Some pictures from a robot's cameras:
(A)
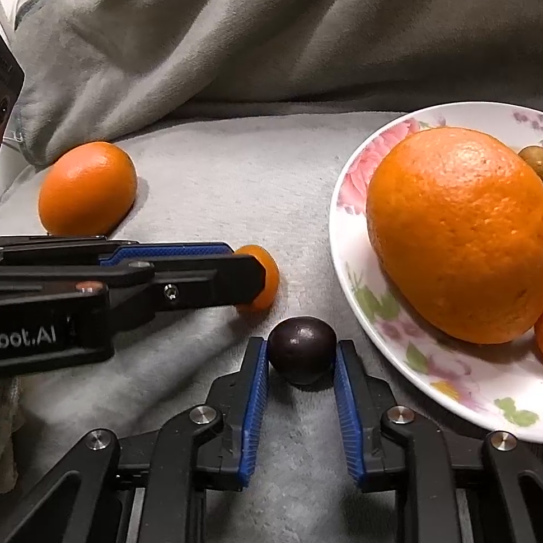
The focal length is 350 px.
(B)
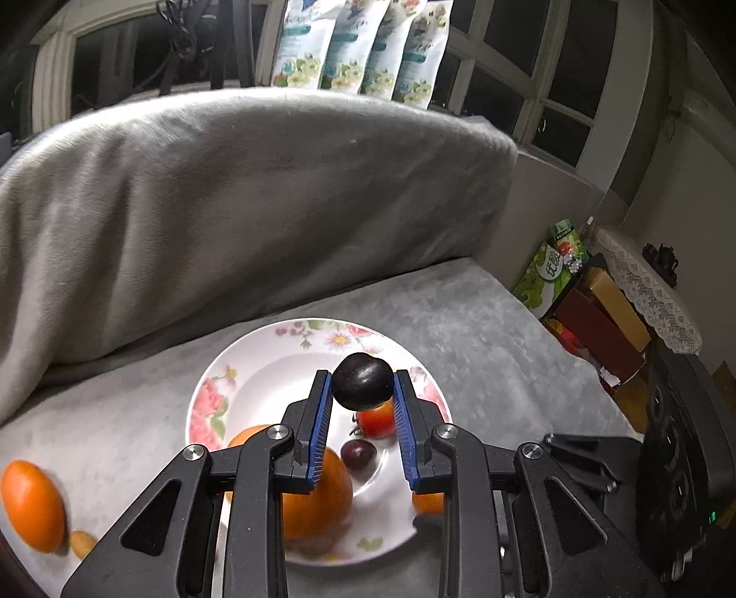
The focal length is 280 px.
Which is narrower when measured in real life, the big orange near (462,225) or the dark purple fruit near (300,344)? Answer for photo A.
The dark purple fruit.

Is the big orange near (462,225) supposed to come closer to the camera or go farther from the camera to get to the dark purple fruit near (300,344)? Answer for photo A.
Farther.

